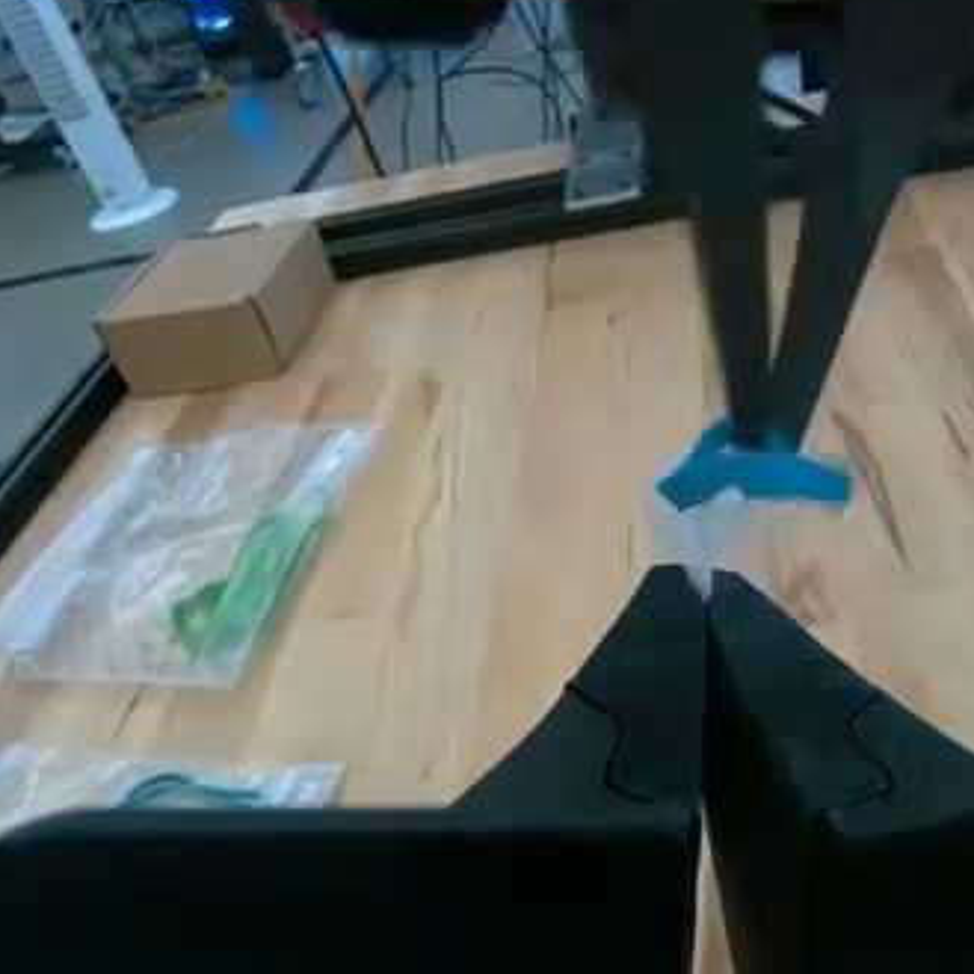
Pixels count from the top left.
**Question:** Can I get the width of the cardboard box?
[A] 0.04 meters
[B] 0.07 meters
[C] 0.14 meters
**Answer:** C

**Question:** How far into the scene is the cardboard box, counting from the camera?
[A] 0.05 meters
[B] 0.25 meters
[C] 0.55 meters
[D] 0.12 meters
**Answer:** C

